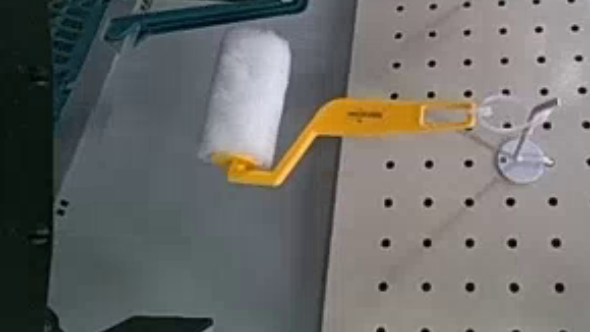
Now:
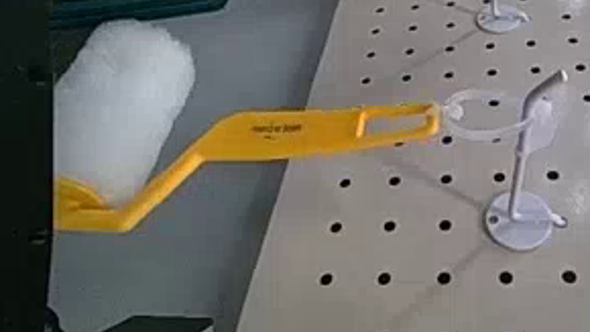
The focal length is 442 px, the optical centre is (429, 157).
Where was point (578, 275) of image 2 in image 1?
[559, 201]
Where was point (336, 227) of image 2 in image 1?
[390, 164]
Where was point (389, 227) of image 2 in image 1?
[428, 164]
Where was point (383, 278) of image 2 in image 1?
[427, 201]
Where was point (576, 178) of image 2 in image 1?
[564, 128]
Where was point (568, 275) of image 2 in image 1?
[552, 201]
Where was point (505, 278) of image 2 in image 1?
[510, 202]
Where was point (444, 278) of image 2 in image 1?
[469, 202]
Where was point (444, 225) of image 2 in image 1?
[468, 163]
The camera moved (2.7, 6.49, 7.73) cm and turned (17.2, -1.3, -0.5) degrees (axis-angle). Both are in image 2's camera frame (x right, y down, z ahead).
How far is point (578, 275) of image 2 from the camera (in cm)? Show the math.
In image 1: (559, 201)
Lens distortion: small
Corrected for the turn = (559, 201) rotated by (-17.2, 1.3, 0.5) degrees = (580, 346)
Parallax in y = 346 − 275 = 71 px
Pixels from centre = 346 − 157 = 189 px
Depth = (focal length × move down − pixels from centre × move ahead) / parallax = (442 × 6.49 − 189 × 7.73) / 71 = (2868.58 − 1460.97) / 71 = 1407.61 / 71 = 19.8 cm
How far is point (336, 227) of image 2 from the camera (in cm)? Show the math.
In image 1: (390, 164)
Lens distortion: small
Corrected for the turn = (390, 164) rotated by (-17.2, 1.3, 0.5) degrees = (398, 301)
Parallax in y = 301 − 227 = 74 px
Pixels from centre = 301 − 157 = 144 px
Depth = (focal length × move down − pixels from centre × move ahead) / parallax = (442 × 6.49 − 144 × 7.73) / 74 = (2868.58 − 1113.12) / 74 = 1755.46 / 74 = 23.7 cm
